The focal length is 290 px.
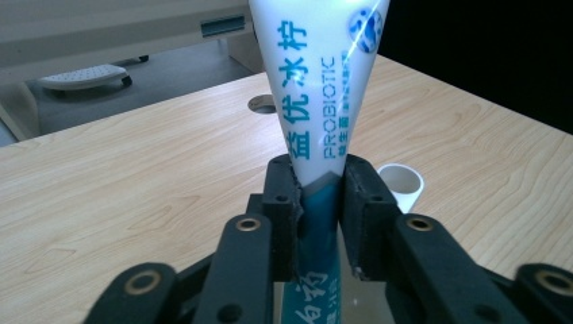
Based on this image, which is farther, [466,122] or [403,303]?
[466,122]

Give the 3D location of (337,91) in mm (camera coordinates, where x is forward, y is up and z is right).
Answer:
(81, 20, 14)

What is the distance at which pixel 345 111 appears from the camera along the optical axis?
83 mm

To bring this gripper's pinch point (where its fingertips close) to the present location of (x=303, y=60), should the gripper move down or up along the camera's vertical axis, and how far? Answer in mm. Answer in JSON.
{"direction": "up", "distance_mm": 35}

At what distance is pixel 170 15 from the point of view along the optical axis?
1195 mm

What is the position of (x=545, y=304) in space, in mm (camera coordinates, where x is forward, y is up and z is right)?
(52, -26, 46)

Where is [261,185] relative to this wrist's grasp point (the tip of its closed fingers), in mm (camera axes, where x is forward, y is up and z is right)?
(160, -14, -33)

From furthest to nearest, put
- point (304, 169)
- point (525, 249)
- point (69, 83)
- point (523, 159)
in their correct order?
point (69, 83)
point (523, 159)
point (525, 249)
point (304, 169)

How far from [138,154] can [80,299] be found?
15.1 centimetres

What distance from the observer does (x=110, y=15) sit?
3.542ft

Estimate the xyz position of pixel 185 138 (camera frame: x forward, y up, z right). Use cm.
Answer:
(32.8, 2.7, -11.3)

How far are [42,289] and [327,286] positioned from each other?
21.6 cm

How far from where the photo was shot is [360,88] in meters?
0.083

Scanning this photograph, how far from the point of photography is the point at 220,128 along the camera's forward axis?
341mm

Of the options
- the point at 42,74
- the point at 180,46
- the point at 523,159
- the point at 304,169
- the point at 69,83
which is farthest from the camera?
the point at 69,83

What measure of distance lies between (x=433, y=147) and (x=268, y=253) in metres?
0.300

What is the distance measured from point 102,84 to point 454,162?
1787 millimetres

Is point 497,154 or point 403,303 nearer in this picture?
point 403,303

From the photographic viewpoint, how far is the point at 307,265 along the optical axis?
0.091 m

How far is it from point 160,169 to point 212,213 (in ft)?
0.273

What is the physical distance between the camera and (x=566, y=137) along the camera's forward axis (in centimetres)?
32.7

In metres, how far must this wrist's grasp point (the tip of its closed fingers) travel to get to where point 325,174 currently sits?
0.024

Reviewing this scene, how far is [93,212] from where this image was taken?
9.82 inches

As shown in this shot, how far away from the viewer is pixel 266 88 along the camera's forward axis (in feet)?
1.357

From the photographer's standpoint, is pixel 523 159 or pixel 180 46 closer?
pixel 523 159

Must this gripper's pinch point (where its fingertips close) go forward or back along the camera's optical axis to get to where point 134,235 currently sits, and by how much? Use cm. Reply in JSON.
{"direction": "forward", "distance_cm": 11.9}
